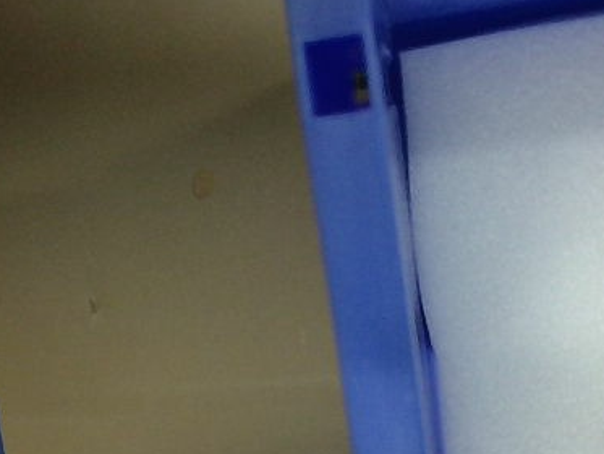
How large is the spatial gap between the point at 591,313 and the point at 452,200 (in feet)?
0.18

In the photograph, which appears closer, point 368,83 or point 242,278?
point 368,83

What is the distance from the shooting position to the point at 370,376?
11.1cm

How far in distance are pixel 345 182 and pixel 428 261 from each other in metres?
0.13

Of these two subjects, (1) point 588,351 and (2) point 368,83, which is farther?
(1) point 588,351

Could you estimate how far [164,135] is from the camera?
9.75 inches

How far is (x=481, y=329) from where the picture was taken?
8.95 inches

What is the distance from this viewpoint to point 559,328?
22.4cm

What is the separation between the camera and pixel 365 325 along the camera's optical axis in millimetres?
110

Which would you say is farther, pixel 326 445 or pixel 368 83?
pixel 326 445

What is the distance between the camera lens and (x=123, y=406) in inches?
10.27

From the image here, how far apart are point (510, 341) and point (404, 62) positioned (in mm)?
89

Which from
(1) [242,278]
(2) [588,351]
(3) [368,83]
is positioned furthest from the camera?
(1) [242,278]

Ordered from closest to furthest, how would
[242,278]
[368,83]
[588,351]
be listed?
[368,83] → [588,351] → [242,278]

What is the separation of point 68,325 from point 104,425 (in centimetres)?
3.8

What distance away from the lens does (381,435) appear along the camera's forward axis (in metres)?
0.11

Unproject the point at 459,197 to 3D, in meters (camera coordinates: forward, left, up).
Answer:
(0.223, -0.047, 0.009)

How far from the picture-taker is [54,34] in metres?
0.25

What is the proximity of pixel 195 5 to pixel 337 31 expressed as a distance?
0.15 meters

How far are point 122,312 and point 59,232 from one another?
3.5 cm

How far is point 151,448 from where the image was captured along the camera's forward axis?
0.857 ft

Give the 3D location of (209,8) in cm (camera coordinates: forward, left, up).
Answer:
(24.1, 2.9, 6.9)

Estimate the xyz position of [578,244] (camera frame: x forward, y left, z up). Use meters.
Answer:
(0.220, -0.081, -0.005)
